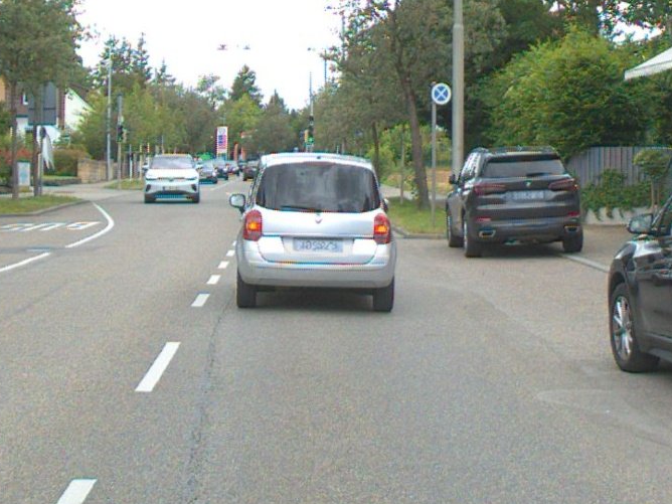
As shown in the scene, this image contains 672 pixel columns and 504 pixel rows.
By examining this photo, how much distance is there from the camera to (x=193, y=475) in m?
7.93

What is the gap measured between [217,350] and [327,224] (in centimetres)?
323

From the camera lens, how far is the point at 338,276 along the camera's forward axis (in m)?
16.0

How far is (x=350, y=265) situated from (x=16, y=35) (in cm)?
3417

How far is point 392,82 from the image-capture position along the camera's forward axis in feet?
156

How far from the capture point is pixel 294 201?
52.7 ft

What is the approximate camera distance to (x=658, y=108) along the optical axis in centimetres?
3901

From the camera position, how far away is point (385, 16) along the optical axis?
41.9 m

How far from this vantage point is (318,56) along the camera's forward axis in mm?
54633

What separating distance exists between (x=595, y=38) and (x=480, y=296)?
90.6 ft

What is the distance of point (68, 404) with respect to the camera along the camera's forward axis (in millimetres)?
10007

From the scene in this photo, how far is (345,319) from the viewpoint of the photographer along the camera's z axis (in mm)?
15668

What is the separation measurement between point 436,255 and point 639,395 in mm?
16312

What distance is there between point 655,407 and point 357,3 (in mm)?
31041

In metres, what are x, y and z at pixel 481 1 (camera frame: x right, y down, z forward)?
(4.24, -6.96, 46.99)

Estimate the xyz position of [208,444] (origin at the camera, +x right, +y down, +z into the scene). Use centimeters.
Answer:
(-68, 98, 877)

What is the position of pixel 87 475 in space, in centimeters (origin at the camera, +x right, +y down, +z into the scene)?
(-119, 102, 786)
